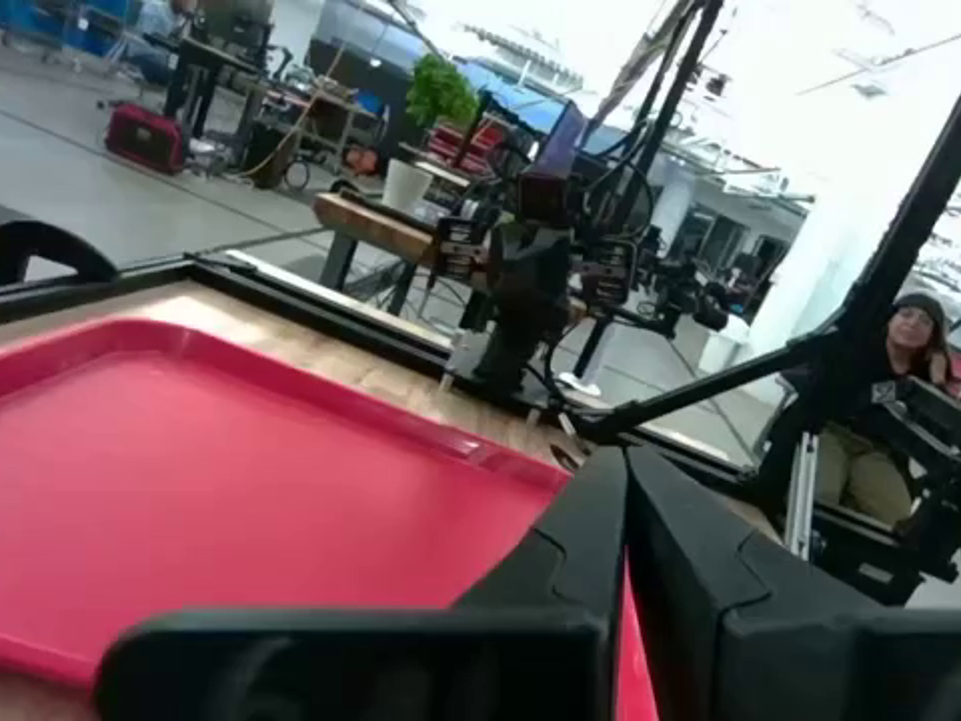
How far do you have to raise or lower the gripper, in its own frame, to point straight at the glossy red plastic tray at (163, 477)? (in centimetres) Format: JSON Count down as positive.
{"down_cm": 14.6}
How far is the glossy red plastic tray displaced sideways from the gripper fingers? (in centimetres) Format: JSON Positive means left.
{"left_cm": 26.5}
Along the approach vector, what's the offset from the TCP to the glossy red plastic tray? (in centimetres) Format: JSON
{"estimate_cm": 25.4}
